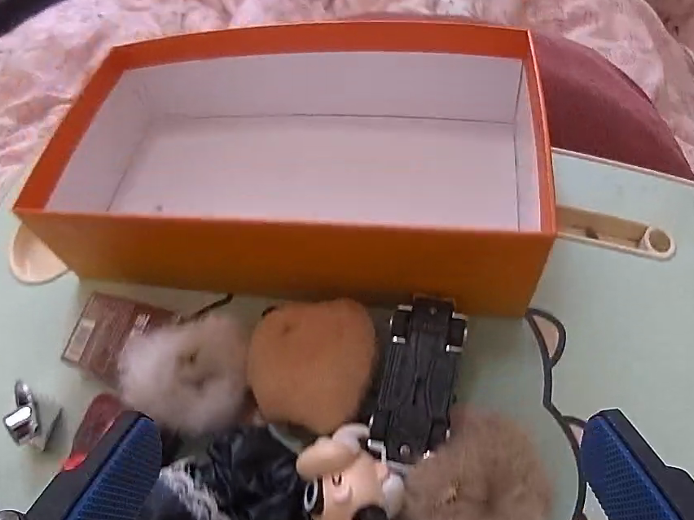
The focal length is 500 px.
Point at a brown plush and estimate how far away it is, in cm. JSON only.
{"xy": [309, 360], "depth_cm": 18.4}
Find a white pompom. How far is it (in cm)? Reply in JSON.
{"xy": [183, 368], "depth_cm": 18.2}
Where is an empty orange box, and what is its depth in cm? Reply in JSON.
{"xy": [289, 246], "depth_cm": 18.4}
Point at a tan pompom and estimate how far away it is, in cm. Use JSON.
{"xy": [476, 490], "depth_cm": 15.6}
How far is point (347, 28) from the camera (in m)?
0.233
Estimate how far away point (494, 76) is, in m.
0.247
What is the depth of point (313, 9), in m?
0.606
